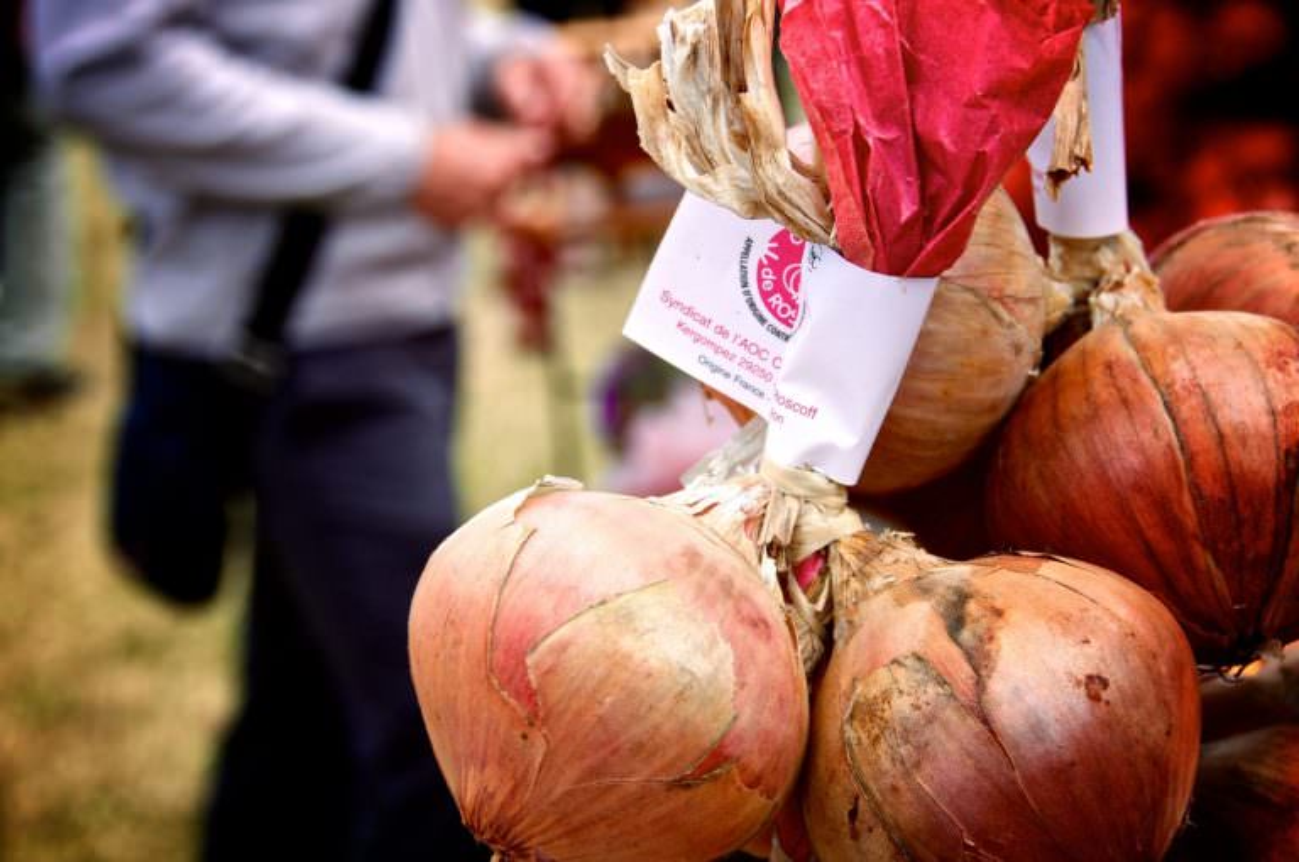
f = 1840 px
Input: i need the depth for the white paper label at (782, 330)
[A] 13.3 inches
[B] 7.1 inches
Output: A
